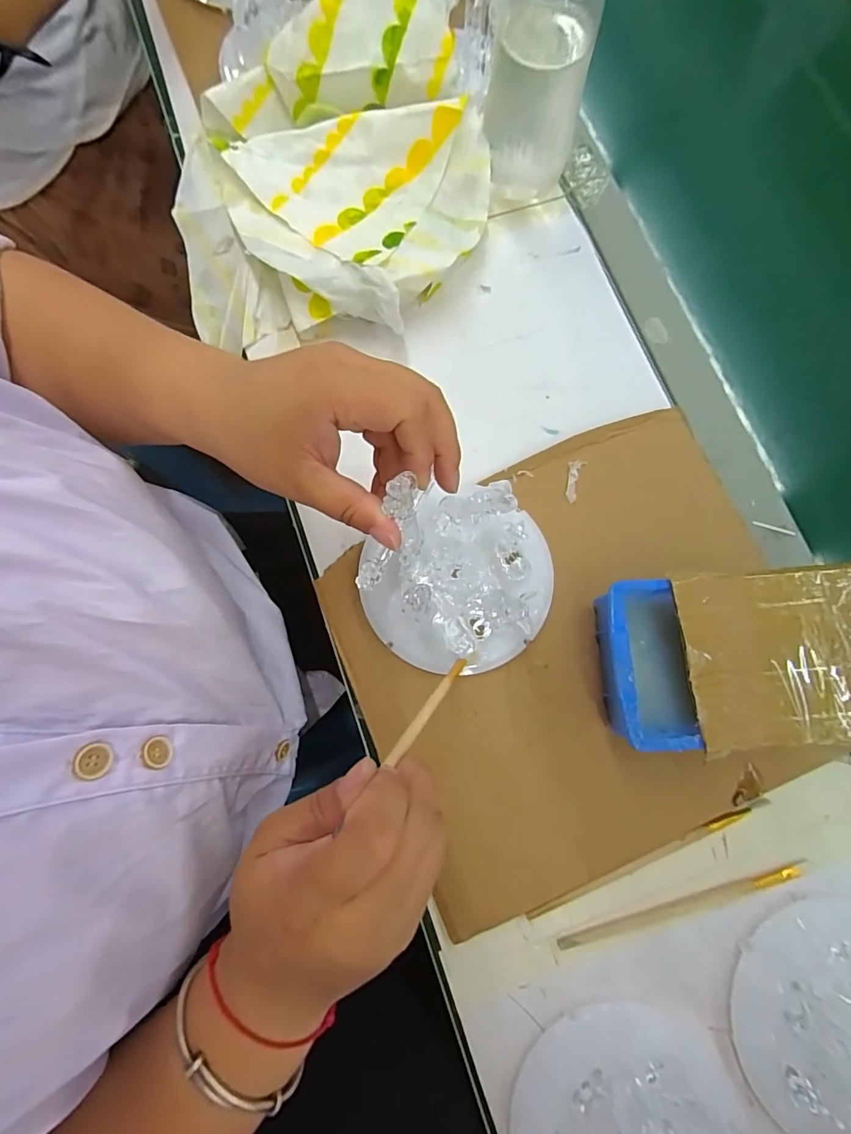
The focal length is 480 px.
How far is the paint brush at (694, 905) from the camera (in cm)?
29.7
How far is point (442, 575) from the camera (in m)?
0.314
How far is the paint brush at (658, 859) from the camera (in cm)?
30.1
